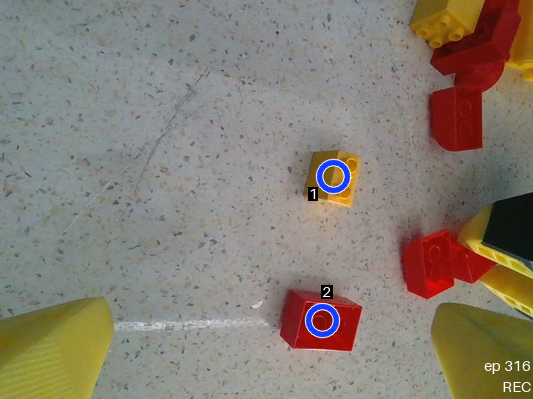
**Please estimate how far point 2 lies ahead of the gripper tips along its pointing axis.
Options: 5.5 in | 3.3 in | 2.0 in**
3.3 in

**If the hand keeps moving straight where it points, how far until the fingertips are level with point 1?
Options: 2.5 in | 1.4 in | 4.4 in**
4.4 in

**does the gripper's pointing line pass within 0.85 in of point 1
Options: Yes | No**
No

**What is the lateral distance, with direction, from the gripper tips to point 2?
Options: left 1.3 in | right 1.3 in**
right 1.3 in

